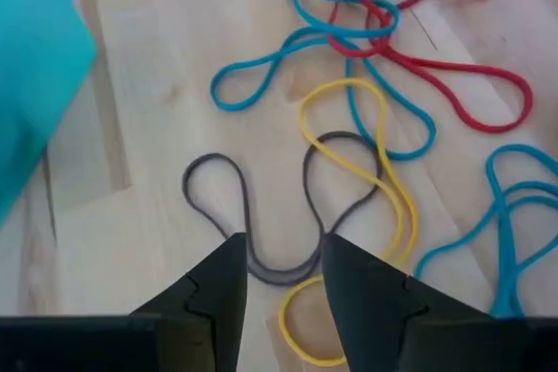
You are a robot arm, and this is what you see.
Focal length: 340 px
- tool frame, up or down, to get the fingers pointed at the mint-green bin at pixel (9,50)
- Up
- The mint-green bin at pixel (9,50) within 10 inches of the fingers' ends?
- Yep
